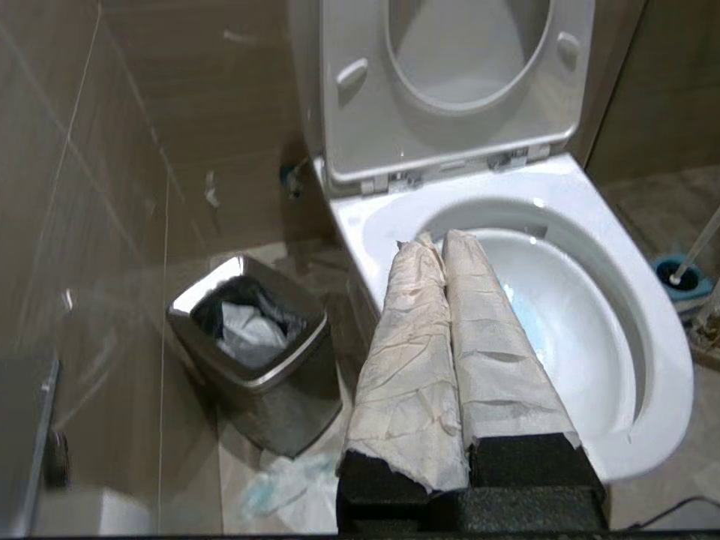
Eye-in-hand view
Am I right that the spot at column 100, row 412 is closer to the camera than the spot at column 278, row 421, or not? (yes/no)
yes
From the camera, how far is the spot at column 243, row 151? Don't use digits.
forty-one inches
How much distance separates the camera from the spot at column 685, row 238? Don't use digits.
forty-seven inches
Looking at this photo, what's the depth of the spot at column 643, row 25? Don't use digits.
thirty-nine inches
